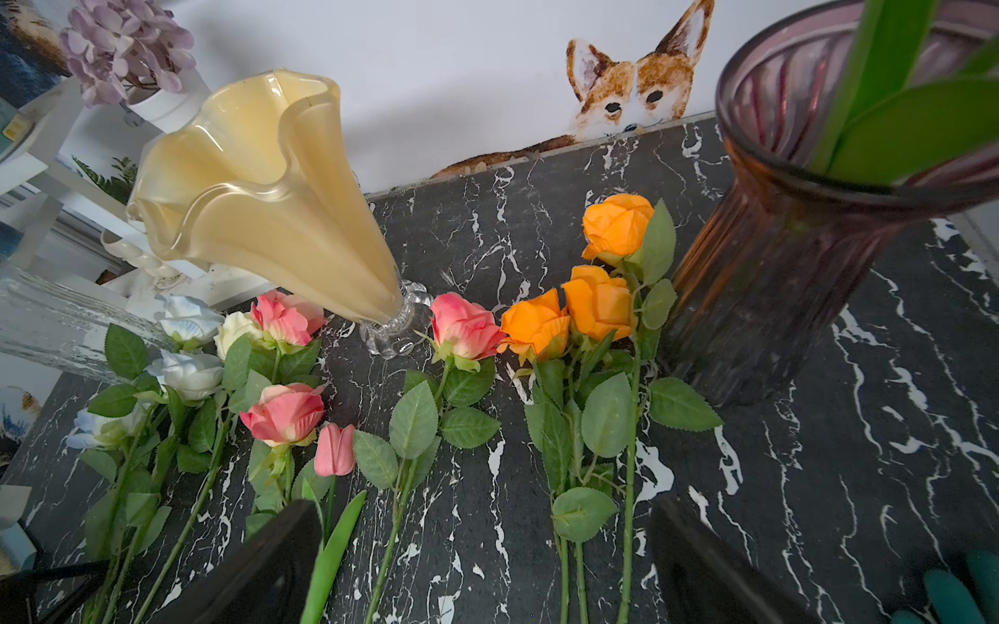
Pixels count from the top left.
Q1. What is the remaining forward travel for the fingers to reach the purple vase at (783,271)? Give it in millimetres. A rough figure will do.
A1. 90

Q2. From the fingertips, how far forward (along the gripper axis) is the orange stems at (629,486)? Give it in millimetres. A rough figure will do.
A2. 112

Q3. The purple vase at (783,271) sideways from the fingers: how far? Give it in millimetres. A rough figure will do.
A3. right 136

Q4. Align with the orange stems at (629,486): left or right?
A4. right

Q5. How should the TCP move vertically in its camera image, up or down, to point straight at the purple vase at (783,271)?
A5. up

